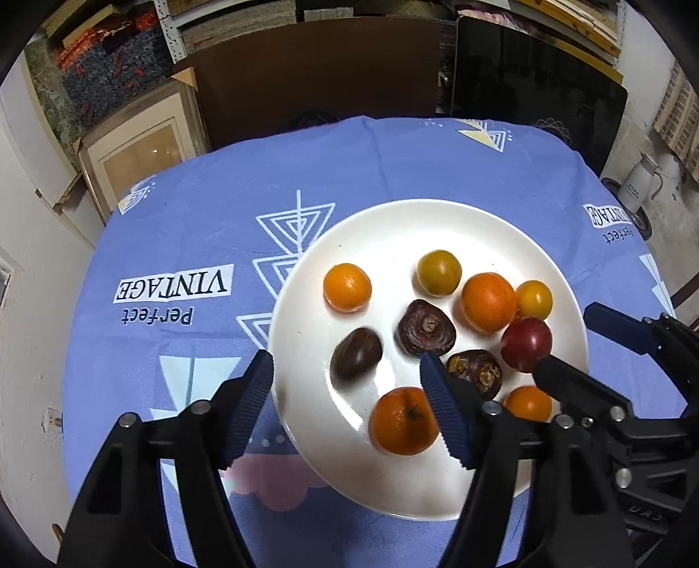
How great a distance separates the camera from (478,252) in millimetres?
228

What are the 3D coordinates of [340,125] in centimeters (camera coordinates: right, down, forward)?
(-0.9, -24.6, 35.5)

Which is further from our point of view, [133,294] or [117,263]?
[117,263]

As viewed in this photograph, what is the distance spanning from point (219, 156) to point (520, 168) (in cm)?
45.0

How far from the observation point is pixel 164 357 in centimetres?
20.3

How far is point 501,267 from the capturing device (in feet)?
0.722

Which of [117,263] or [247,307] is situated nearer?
[247,307]

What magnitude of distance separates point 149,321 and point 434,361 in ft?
0.877

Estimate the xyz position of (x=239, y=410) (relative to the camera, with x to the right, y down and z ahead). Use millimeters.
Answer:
(-34, 39, 75)

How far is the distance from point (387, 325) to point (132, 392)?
9.94 inches

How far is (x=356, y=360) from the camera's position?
16.3 cm

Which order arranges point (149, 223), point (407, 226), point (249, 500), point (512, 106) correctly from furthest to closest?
point (512, 106), point (149, 223), point (407, 226), point (249, 500)

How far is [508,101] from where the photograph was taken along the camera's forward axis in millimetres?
741

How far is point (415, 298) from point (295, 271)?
98 mm

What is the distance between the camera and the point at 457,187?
0.923 ft

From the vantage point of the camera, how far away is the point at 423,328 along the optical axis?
0.180m

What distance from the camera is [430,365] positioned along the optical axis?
10.2cm

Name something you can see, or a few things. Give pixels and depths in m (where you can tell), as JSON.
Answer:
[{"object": "dark panel", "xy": [533, 96], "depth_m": 0.665}, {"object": "blue tablecloth", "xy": [197, 227], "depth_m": 0.281}, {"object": "tangerine", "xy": [404, 420], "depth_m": 0.137}, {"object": "white kettle", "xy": [640, 186]}, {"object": "white plate", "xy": [393, 227], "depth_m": 0.232}, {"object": "brown board", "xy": [315, 74], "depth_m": 0.664}]
